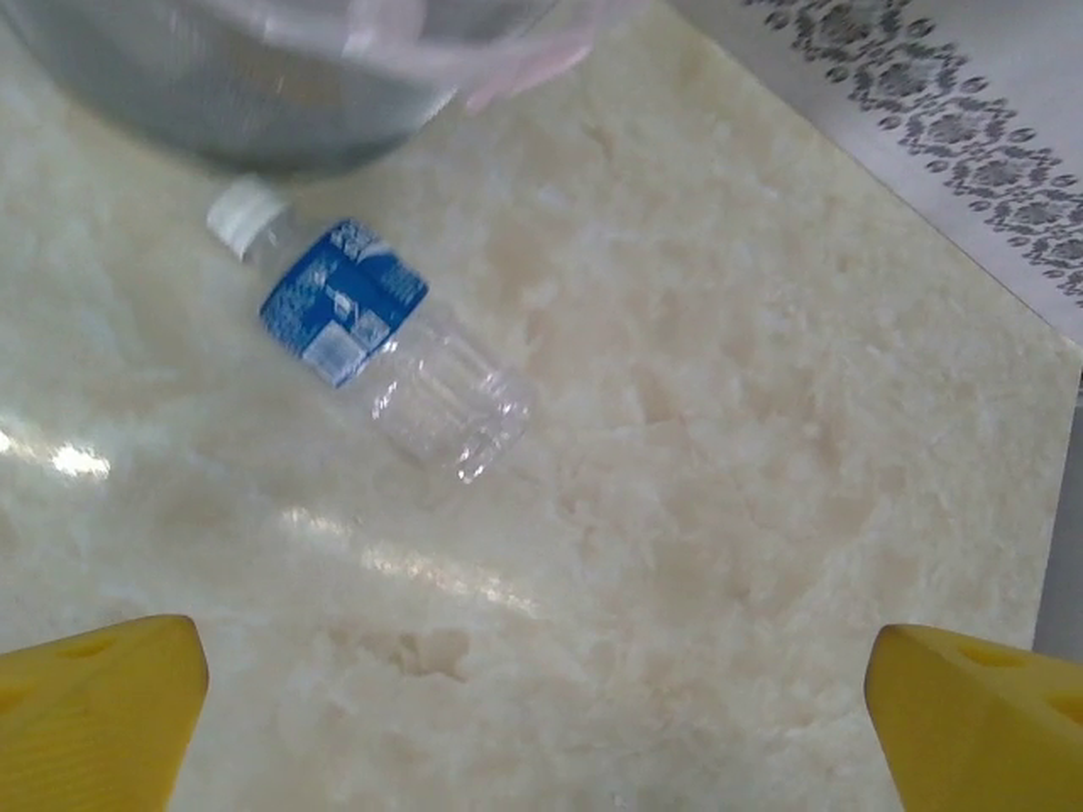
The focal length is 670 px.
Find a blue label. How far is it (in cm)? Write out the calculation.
Pixel: (344, 300)
Endpoints: (296, 354), (388, 248)
Apparent span = √((388 - 296)² + (354 - 248)²) = 140 px
Physical span ≈ 6.0 cm
Distance = focal length × physical span / apparent span = 670 × 6.0 / 140 = 28.7 cm
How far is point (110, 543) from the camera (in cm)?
28.4
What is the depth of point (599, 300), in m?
0.401
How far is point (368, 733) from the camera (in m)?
0.334
